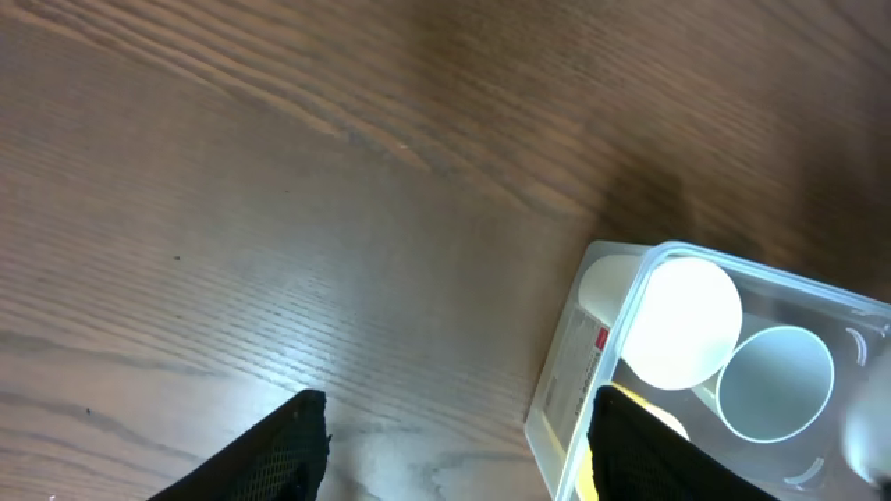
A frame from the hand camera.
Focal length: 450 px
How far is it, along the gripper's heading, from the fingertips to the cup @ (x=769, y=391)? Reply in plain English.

About 6.1 inches along the axis.

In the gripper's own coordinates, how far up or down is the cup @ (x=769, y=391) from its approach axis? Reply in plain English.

Move the gripper 5.6 inches down.

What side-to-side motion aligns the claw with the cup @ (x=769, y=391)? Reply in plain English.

Something like 8.4 inches to the right.

